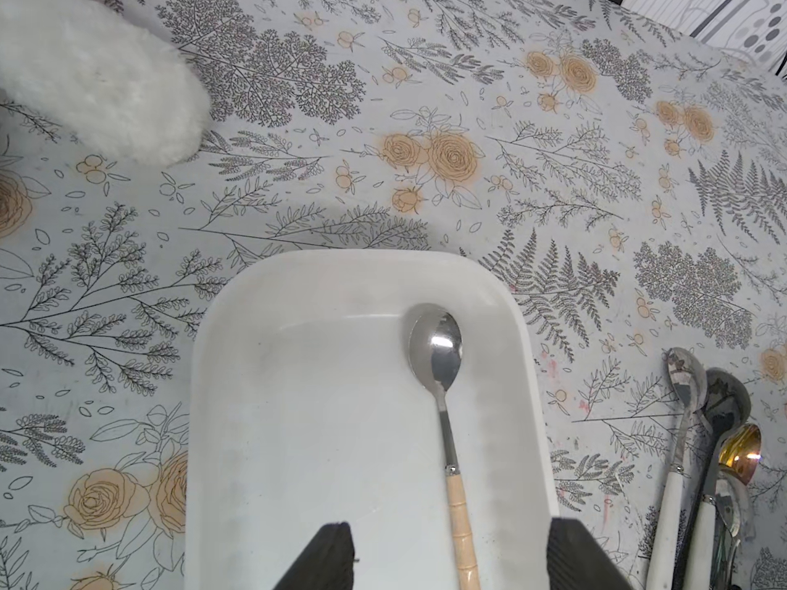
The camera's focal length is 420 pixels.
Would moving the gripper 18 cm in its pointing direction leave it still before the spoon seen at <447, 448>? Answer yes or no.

no

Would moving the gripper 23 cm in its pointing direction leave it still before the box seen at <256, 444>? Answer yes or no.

no

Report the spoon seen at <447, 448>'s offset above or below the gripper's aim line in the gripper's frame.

down: 10.3 cm

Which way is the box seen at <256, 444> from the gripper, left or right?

left

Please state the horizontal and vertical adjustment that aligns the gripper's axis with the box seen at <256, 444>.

left: 10.3 cm, down: 7.9 cm

